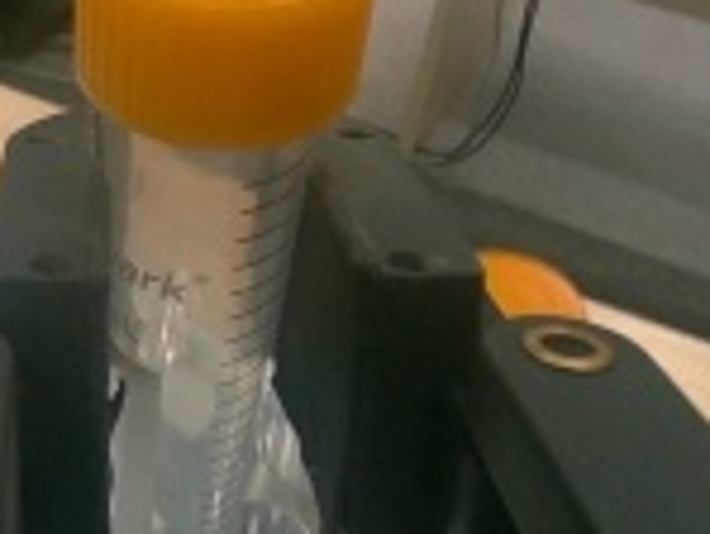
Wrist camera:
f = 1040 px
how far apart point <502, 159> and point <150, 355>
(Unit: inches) 64.4 inches
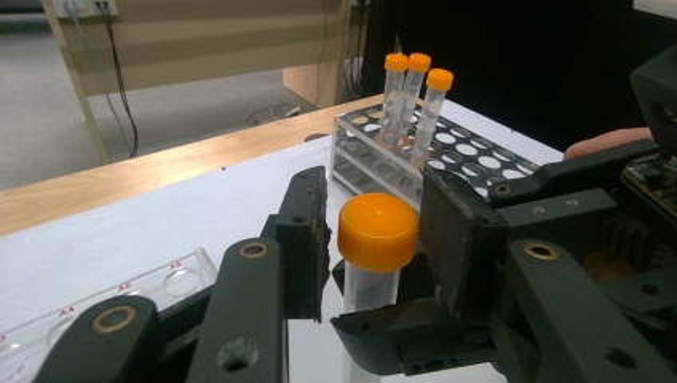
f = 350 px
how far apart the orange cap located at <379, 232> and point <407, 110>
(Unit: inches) 11.4 inches
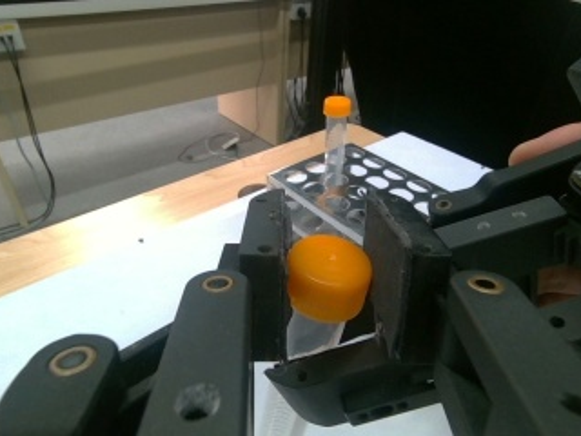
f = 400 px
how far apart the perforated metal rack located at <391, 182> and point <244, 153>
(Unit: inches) 66.6 inches
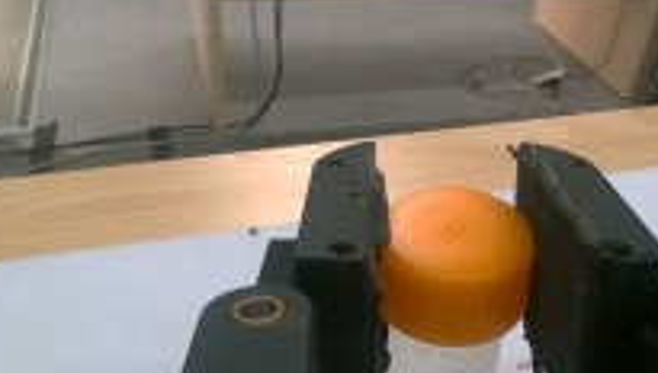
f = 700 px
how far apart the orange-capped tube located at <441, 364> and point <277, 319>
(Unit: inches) 1.4 inches
